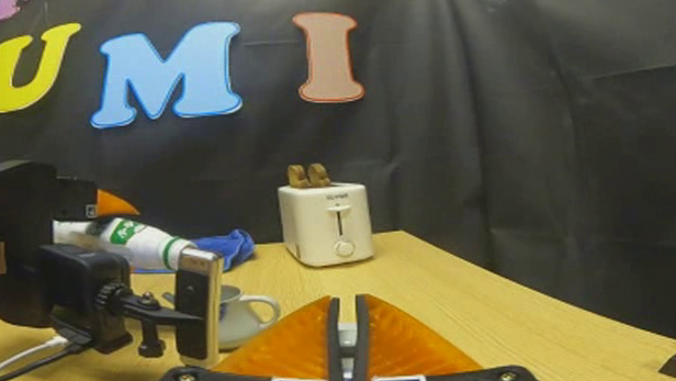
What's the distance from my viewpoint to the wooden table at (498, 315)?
roughly 30.6 cm
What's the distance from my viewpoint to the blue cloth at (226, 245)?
roughly 61.7 cm
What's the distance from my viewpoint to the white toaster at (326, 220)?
roughly 55.0 cm
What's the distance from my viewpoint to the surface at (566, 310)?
roughly 28.2 cm
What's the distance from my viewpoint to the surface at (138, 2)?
roughly 71.1 cm
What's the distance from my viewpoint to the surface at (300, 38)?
roughly 76.0 cm
